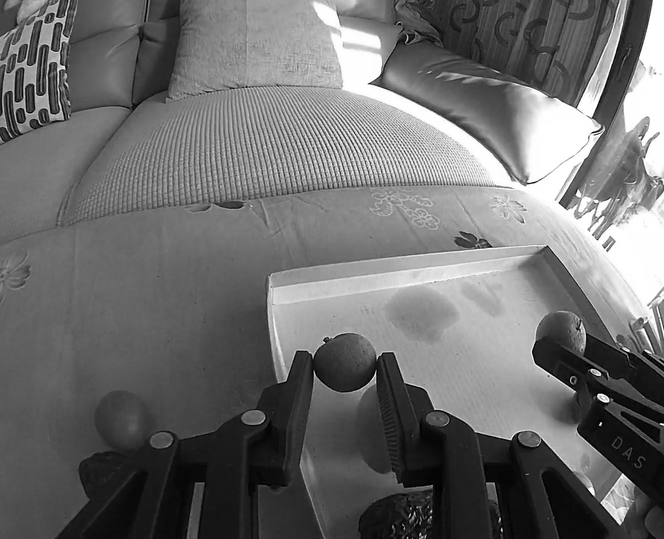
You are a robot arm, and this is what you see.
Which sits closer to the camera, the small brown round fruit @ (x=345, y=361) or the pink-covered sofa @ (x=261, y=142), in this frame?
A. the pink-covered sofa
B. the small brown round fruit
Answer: B.
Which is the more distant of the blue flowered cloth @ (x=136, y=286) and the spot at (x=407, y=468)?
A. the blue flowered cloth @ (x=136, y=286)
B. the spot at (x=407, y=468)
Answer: A.
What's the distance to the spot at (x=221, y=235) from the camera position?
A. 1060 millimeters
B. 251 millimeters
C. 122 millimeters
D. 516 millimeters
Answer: B.
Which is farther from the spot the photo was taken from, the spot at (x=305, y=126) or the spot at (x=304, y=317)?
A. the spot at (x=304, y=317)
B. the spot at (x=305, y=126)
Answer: B.
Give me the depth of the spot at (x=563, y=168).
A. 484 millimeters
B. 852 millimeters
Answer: A.
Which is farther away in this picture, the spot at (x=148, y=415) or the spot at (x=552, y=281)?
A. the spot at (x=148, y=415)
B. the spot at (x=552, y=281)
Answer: B.
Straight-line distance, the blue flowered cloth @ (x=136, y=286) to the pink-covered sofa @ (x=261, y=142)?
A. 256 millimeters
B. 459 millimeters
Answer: A.
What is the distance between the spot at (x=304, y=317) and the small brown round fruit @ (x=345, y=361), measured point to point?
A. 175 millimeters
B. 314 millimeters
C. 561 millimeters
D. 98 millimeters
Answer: D.
